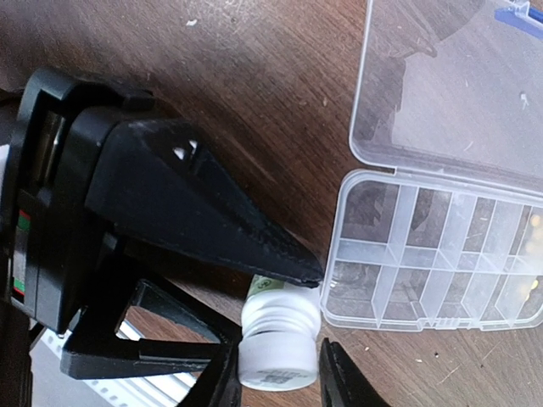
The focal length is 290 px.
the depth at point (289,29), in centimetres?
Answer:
Point (289,29) sits about 9.8 cm away.
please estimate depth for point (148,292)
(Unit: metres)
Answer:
Roughly 0.120 m.
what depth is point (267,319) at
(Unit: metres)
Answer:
Roughly 0.084 m from the viewpoint.
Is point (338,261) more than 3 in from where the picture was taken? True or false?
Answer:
true
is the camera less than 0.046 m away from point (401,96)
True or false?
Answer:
false
